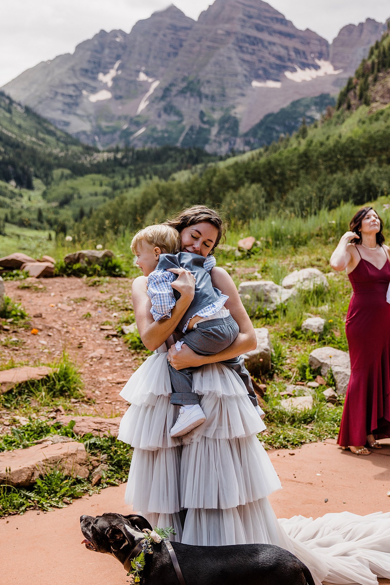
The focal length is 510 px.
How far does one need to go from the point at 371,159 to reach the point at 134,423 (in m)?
24.3

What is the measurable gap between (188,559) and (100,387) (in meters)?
4.50

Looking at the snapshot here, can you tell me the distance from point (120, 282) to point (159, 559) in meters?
8.37

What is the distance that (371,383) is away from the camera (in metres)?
5.14

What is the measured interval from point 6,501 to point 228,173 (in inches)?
876

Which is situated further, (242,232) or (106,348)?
(242,232)

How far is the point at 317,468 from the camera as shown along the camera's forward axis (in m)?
4.68

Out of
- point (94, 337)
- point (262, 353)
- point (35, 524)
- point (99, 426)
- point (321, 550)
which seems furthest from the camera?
point (94, 337)

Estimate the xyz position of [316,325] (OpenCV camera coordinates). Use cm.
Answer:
(183, 50, 774)

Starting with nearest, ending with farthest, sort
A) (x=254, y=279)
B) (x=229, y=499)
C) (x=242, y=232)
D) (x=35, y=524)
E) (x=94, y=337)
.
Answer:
1. (x=229, y=499)
2. (x=35, y=524)
3. (x=94, y=337)
4. (x=254, y=279)
5. (x=242, y=232)

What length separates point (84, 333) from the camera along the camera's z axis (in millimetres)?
7940

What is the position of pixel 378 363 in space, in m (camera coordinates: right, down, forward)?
(1.83, 0.71, 5.10)

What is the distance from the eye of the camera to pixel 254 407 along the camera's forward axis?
260 cm

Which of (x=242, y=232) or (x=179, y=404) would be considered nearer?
(x=179, y=404)

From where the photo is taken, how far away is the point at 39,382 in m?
5.87

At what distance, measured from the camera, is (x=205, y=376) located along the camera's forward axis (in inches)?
97.9

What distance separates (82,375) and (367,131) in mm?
28746

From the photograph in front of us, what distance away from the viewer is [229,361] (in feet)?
8.61

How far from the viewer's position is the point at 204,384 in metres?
2.45

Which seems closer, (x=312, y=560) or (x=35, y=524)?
(x=312, y=560)

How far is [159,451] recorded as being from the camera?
2.48 meters

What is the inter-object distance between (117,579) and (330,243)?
31.3 ft

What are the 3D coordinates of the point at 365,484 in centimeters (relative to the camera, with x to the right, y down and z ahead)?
(146, 165, 432)
